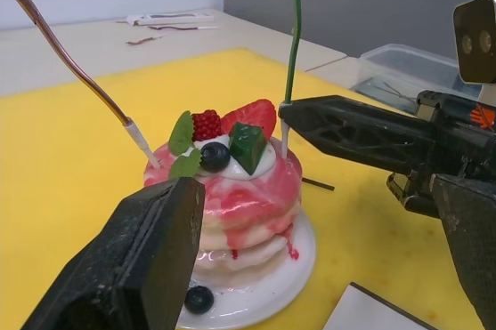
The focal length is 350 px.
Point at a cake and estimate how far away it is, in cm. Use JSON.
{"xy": [230, 153], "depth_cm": 16.7}
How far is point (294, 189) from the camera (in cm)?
17.4
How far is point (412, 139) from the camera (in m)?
0.17
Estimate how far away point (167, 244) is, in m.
0.07
